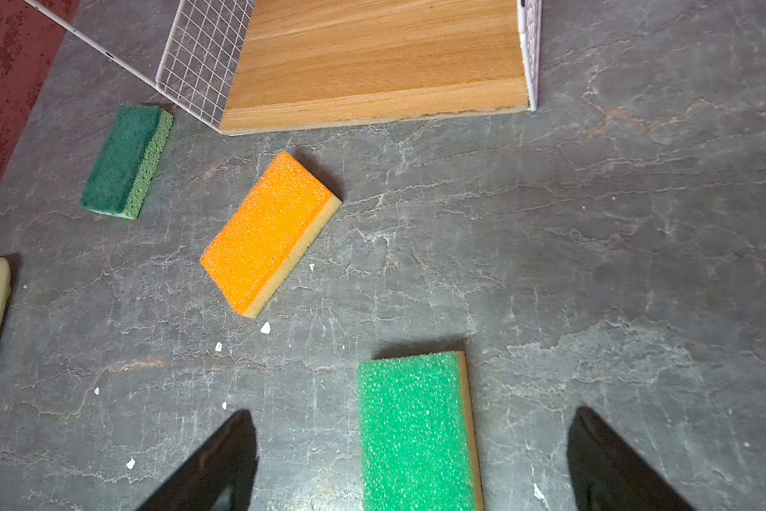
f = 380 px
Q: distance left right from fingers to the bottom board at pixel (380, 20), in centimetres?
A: left 1.8 cm
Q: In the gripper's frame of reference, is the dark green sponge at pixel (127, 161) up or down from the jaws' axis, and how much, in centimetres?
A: down 4.6 cm
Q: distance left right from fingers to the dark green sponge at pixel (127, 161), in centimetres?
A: left 29.1 cm
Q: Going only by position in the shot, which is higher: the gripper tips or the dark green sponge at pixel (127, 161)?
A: the dark green sponge at pixel (127, 161)
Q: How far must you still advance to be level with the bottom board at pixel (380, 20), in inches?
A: about 12.4 in
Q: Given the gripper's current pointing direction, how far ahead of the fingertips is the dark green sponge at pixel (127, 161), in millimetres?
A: about 326 mm
